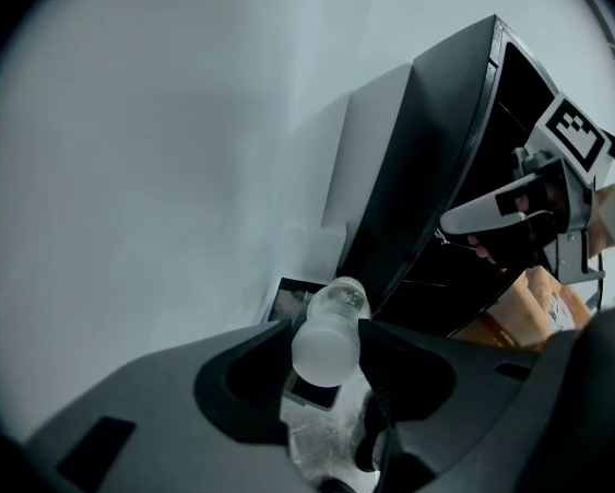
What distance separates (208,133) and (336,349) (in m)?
0.231

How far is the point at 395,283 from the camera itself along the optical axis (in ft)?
1.206

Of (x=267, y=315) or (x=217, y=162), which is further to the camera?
(x=267, y=315)

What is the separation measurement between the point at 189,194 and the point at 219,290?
162mm

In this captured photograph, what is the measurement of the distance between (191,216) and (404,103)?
611 millimetres

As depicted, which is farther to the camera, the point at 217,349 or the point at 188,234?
the point at 188,234

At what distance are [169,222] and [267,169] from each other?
0.859ft

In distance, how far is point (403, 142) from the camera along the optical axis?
1.206 ft

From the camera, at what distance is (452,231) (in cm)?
12.0

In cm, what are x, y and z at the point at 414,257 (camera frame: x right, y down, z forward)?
(22.7, 2.5, 30.9)

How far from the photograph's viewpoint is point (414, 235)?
305 mm

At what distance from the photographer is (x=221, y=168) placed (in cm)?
19.3

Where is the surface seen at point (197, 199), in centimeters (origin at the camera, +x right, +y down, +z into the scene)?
(-12.5, -5.2, 16.6)

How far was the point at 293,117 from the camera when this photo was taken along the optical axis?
15.66 inches

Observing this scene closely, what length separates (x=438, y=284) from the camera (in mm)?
352

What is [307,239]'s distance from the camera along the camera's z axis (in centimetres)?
64.9

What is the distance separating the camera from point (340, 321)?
0.309 feet

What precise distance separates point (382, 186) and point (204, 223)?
0.511m

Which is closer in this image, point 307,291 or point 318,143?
point 318,143

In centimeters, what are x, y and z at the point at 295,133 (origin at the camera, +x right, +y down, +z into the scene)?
(-4.1, -33.2, 42.9)

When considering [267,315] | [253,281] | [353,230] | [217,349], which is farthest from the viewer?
[353,230]

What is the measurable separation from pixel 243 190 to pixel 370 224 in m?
0.447

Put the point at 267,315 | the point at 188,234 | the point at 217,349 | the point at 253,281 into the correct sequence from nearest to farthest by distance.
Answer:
the point at 217,349 < the point at 188,234 < the point at 253,281 < the point at 267,315
